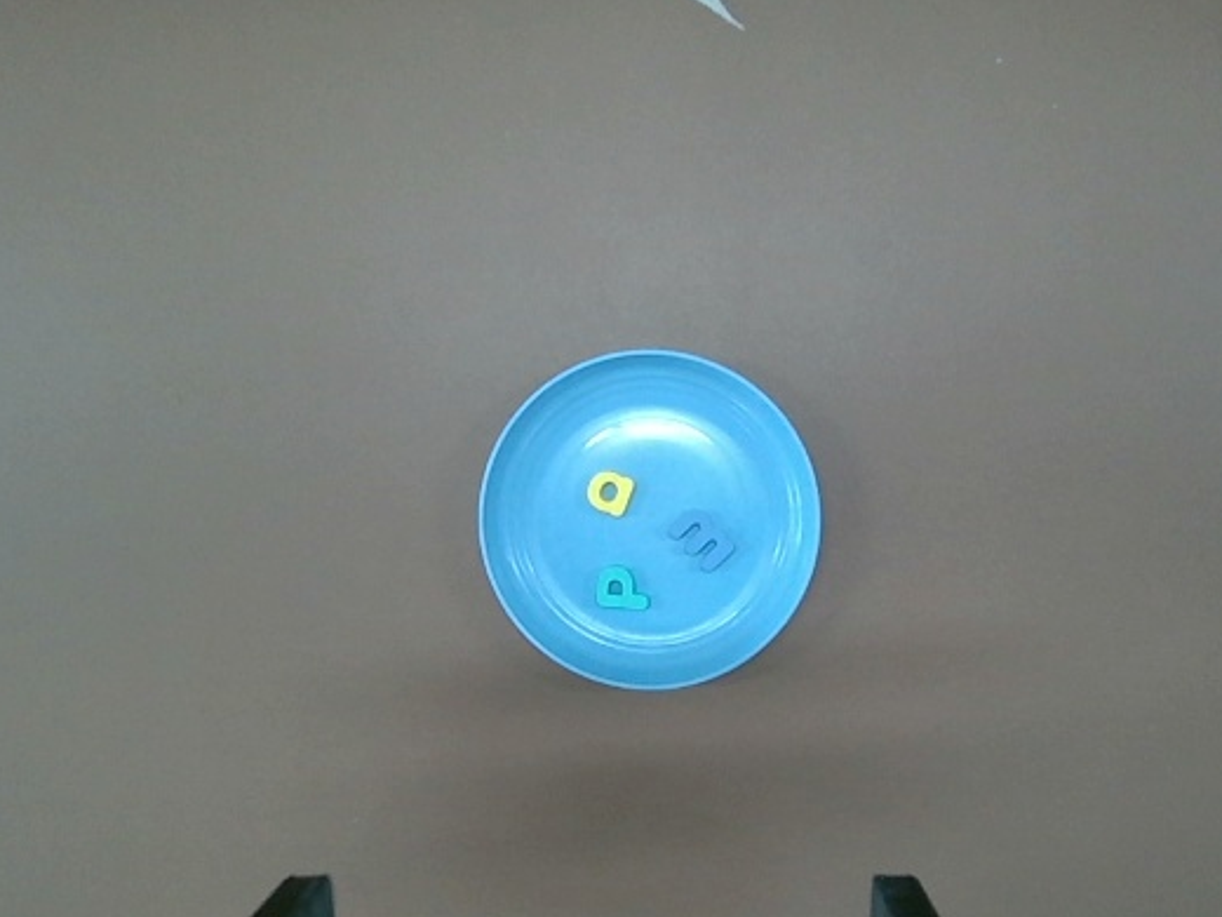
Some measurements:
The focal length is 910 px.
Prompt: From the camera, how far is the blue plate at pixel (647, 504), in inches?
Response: Roughly 21.6 in.

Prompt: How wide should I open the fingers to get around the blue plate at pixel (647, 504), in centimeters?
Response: Roughly 19.8 cm.

